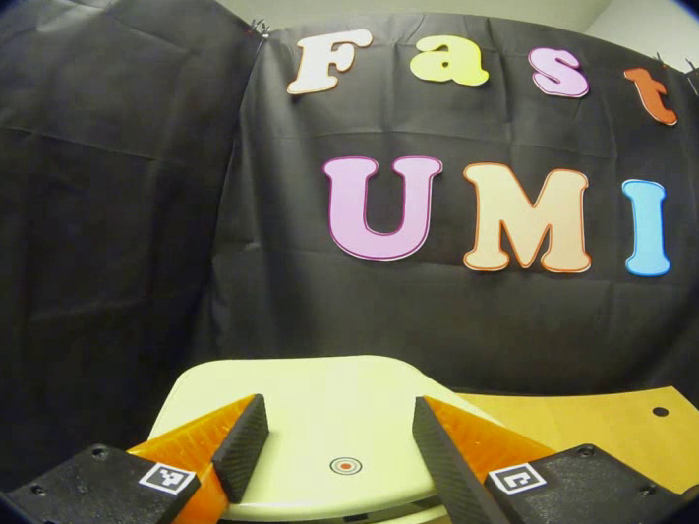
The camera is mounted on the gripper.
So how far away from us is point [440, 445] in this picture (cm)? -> 9.9 centimetres from the camera.
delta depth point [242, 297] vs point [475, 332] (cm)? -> 14.5 centimetres more distance.
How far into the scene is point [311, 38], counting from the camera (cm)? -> Around 77.3 centimetres.
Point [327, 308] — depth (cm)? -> Roughly 76.5 centimetres.
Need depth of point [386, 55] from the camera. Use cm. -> Its depth is about 71.7 centimetres.
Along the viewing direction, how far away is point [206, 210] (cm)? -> Somewhere near 78.1 centimetres.
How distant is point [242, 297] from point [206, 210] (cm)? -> 29.1 centimetres
